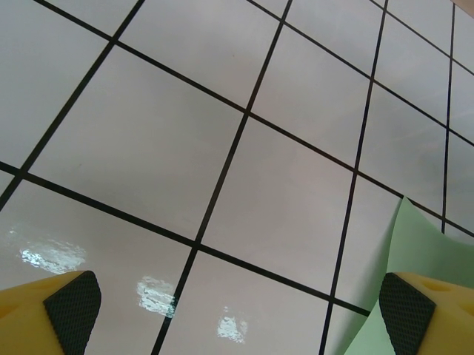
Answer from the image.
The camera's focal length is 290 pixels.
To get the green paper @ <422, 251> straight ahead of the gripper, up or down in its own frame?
down
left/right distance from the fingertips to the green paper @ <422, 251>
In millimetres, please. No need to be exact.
right 150 mm
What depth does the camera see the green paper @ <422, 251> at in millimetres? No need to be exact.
237 mm
